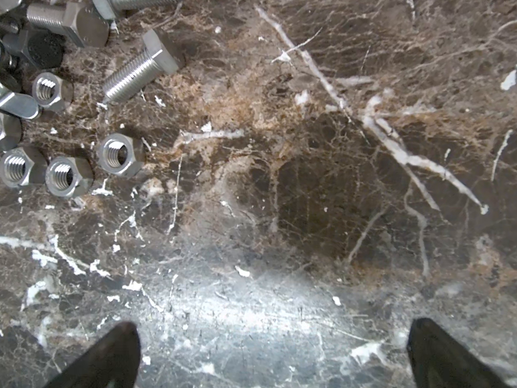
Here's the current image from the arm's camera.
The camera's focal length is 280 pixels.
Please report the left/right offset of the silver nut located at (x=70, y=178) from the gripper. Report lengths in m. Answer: Left 0.138 m
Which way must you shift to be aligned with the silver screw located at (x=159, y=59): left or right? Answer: Left
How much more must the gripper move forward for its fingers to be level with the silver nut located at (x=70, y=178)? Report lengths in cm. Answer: Approx. 10.5 cm
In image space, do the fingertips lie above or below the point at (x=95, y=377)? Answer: Above
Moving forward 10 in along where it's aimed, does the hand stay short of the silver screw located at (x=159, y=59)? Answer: No
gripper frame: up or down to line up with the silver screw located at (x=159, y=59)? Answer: Up
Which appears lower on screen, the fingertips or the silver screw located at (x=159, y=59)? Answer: The fingertips
